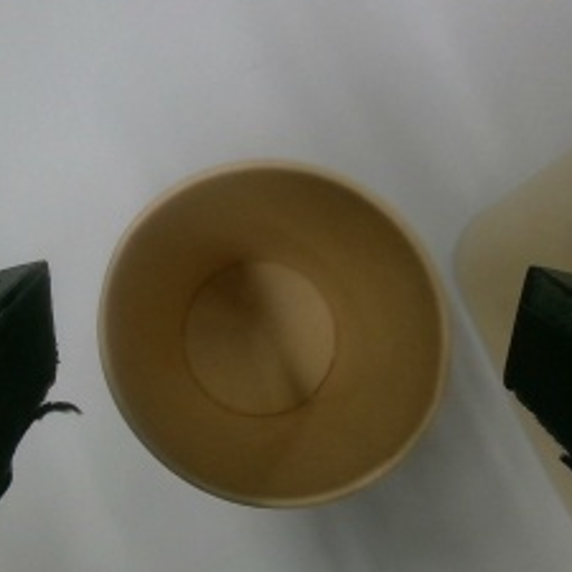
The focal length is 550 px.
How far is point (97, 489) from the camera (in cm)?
18.9
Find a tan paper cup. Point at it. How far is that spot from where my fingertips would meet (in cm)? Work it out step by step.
Where the fingertips would meet: pixel (269, 298), depth ≈ 11.2 cm
Tan paper cup: pixel (273, 316), depth ≈ 19.4 cm
Ahead = object depth - fingertip depth = 19.4 - 11.2 = 8.2 cm
Right of the fingertips ≈ 0.8 cm
Down from the fingertips ≈ 1.1 cm
Distance = sqrt(ahead^2 + right^2 + down^2) = sqrt(8.2^2 + 0.8^2 + 1.1^2) = 8.3 cm
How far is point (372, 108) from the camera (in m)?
0.207
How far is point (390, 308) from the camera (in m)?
0.142
